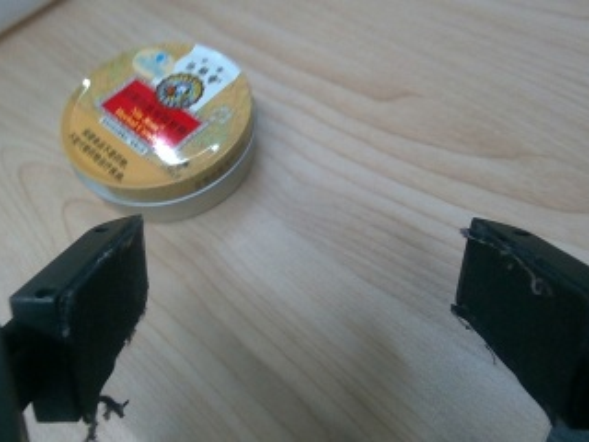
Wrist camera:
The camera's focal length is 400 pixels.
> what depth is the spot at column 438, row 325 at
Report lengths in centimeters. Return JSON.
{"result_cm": 13.0}
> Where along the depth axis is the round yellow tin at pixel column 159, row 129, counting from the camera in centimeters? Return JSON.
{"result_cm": 13.6}
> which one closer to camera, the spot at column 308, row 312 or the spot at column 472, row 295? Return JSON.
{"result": "spot at column 472, row 295"}
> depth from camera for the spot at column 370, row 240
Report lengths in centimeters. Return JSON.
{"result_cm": 14.4}
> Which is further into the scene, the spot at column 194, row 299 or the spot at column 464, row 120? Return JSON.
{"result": "spot at column 464, row 120"}
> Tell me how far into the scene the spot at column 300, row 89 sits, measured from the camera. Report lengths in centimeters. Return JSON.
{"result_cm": 17.9}
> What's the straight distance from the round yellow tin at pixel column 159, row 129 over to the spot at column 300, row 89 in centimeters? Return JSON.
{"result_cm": 7.1}
